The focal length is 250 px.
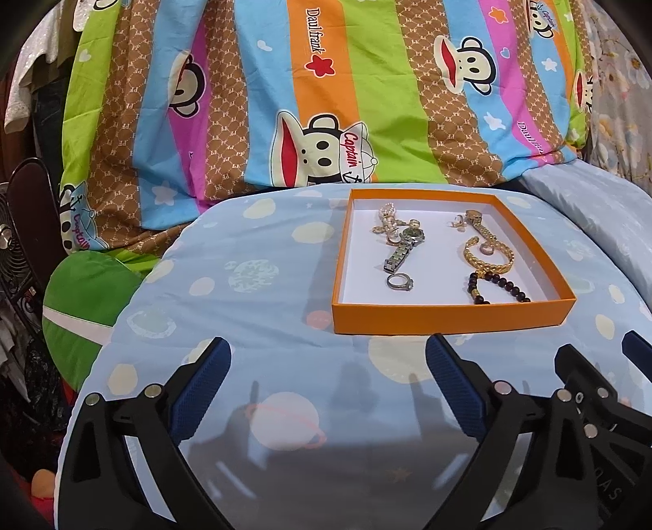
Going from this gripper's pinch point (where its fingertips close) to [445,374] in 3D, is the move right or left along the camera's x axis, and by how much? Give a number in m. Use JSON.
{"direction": "right", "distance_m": 0.048}

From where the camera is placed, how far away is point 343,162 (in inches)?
18.05

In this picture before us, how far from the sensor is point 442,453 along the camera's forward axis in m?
0.098

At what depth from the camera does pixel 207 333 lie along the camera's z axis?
0.606 ft

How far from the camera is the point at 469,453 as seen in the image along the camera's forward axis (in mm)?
94

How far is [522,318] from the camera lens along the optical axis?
144mm

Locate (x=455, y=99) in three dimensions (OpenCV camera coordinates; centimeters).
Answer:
(31.3, -39.9, 44.5)

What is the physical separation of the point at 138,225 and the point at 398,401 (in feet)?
1.831

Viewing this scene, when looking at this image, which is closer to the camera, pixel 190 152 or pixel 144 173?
pixel 144 173

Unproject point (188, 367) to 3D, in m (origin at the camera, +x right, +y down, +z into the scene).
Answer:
(-0.049, 0.037, 0.075)

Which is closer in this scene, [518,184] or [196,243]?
[196,243]

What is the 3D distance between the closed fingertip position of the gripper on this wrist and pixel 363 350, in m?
0.049

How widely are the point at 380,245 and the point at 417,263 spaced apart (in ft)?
0.148

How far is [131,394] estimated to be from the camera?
133 millimetres

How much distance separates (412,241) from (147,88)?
55.9 cm

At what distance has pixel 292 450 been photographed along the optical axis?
112 mm

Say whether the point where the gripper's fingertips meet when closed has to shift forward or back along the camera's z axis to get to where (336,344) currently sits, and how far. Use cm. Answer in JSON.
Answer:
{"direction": "forward", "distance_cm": 3.9}

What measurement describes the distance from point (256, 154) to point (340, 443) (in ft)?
1.670

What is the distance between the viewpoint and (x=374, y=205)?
0.318 meters

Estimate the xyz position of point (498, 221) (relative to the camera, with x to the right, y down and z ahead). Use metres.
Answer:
(0.220, -0.055, 0.260)

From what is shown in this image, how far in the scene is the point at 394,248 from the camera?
0.830 feet

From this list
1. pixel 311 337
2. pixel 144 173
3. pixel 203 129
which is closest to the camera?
pixel 311 337

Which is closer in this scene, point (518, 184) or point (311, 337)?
point (311, 337)

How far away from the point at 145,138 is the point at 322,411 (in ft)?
1.815

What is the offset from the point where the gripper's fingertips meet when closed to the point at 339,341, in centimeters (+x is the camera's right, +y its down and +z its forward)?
(1.0, 2.0, 4.1)

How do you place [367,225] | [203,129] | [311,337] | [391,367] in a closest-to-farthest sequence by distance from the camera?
1. [391,367]
2. [311,337]
3. [367,225]
4. [203,129]

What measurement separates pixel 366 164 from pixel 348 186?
0.102m
